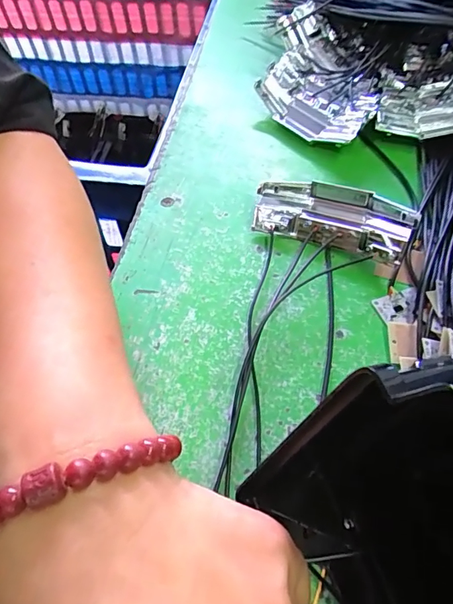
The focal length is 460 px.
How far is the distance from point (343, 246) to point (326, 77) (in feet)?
0.54

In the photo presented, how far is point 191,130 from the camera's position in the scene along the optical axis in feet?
1.23

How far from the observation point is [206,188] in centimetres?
33.3

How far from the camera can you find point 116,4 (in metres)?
0.85

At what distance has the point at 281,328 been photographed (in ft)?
0.86

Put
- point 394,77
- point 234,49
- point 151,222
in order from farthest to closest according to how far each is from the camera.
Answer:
point 234,49
point 394,77
point 151,222

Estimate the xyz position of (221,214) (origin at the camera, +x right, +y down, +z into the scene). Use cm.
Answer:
(-0.3, -6.1, 31.7)

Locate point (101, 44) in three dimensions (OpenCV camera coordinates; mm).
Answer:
(-251, -518, 918)

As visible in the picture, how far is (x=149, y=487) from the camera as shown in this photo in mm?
138

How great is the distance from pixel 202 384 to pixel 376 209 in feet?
0.49

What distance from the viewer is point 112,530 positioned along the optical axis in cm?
12.7

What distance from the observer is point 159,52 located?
35.91 inches

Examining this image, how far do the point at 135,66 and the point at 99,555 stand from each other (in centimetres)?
99.7

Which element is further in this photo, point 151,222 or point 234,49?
point 234,49

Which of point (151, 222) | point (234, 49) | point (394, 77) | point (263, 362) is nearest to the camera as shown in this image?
point (263, 362)

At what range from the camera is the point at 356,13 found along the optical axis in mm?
367

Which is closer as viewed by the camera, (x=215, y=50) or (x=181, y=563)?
(x=181, y=563)

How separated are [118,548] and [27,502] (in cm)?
2.8

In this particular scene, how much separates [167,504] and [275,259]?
18.3 centimetres

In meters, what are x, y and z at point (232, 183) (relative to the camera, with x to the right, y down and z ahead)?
(0.004, -0.086, 0.333)

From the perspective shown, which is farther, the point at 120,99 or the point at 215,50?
the point at 120,99

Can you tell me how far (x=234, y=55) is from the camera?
447 mm

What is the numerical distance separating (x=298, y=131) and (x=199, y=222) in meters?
0.12
